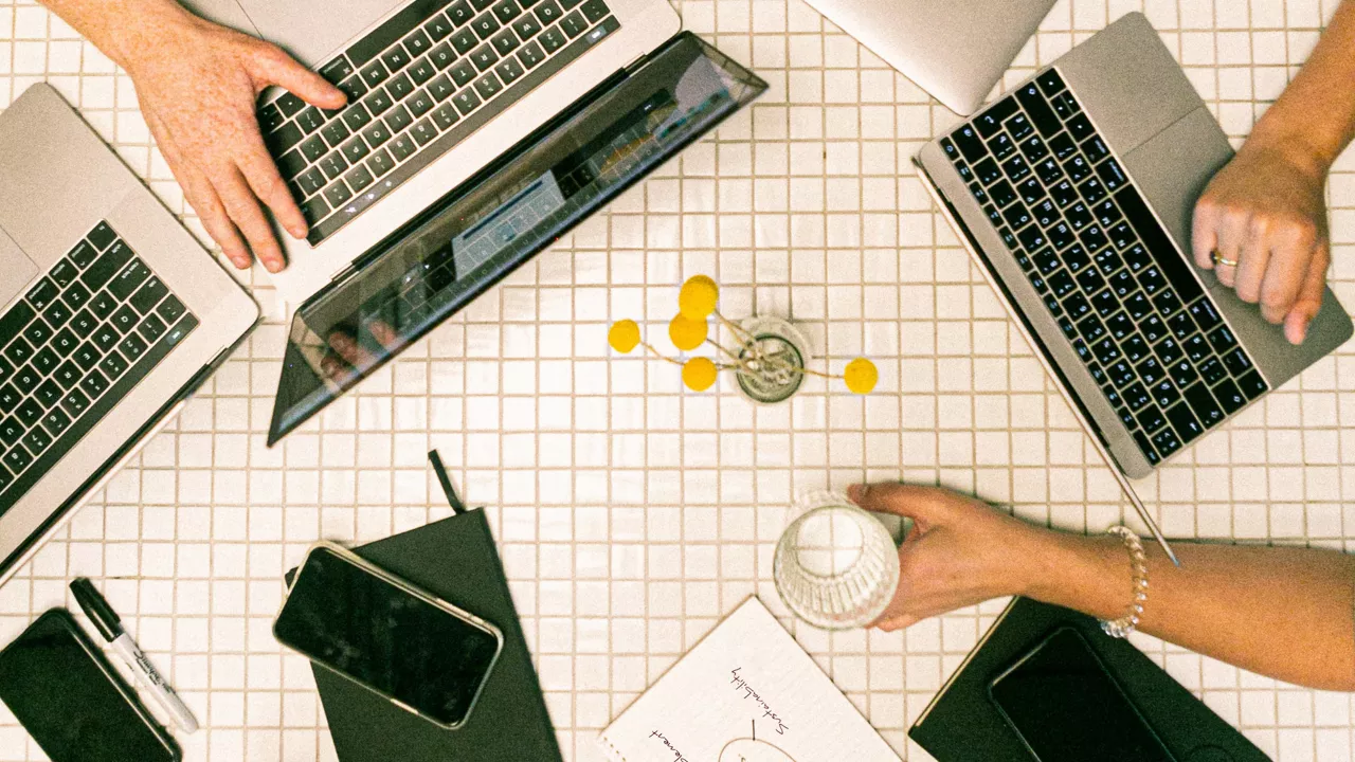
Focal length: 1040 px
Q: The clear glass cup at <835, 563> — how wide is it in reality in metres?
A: 0.082
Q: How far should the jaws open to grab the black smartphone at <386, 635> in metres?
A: 0.074
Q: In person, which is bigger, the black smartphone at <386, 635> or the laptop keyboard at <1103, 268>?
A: laptop keyboard
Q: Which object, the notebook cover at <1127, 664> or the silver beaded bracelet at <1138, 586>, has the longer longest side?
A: notebook cover
